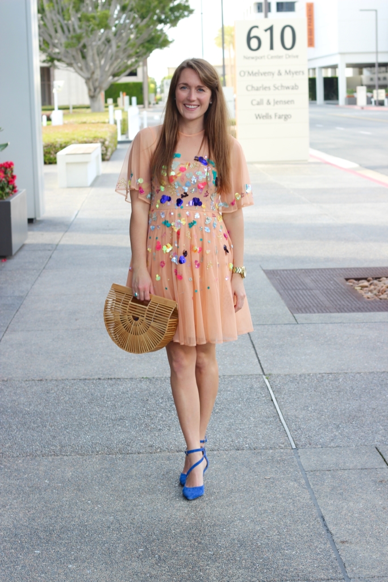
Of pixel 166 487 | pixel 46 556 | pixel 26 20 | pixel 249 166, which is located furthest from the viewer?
pixel 249 166

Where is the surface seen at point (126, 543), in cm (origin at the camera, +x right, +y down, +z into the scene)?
(-27, 102, 290)

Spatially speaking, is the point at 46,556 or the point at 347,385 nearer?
the point at 46,556

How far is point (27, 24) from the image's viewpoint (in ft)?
32.6

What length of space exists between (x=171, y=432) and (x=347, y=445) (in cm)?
93

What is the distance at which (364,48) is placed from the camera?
248 feet

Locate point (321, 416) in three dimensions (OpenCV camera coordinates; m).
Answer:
(0.72, 0.70, 4.03)

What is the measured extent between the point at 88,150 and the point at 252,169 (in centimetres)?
468

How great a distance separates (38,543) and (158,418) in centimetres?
127

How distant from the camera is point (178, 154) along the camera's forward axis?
123 inches

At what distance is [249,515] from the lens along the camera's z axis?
3092mm

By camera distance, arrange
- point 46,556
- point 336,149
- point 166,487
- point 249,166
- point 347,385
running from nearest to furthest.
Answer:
point 46,556
point 166,487
point 347,385
point 249,166
point 336,149

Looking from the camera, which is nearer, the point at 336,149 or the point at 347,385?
the point at 347,385

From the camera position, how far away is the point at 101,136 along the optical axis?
755 inches

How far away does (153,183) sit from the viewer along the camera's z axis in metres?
3.18

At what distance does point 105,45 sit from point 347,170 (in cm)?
2768

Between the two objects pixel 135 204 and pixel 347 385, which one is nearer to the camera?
pixel 135 204

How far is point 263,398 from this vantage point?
4312 millimetres

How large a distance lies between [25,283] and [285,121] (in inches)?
512

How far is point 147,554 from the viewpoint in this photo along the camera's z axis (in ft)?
9.27

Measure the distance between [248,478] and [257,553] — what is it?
1.95 ft

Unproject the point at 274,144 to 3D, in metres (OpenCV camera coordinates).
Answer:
(2.08, -3.81, 18.70)

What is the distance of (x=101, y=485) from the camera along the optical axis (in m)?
3.35
